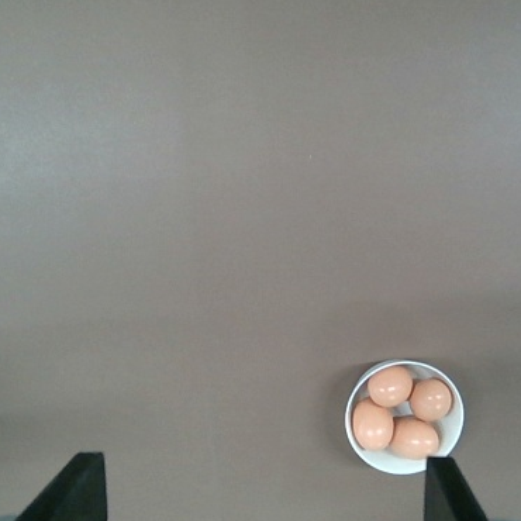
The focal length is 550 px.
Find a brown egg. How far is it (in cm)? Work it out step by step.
Pixel: (392, 383)
Endpoints: (370, 397), (411, 377)
Span in the image = sqrt((411 - 370)^2 + (397 - 377)^2) = 46 px
Real span ≈ 4.6 cm
Depth = focal length * real span / span in the image = 550 * 4.6 / 46 = 55.0 cm
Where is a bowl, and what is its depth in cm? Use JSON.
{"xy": [448, 428], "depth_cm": 55.7}
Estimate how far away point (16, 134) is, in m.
0.541
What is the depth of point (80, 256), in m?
0.560
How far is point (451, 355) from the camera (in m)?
0.585
